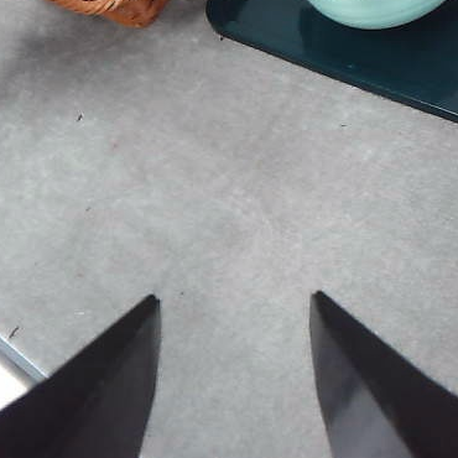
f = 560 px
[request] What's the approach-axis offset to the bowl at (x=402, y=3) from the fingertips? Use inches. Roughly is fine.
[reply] 8
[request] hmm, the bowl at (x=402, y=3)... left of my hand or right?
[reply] right
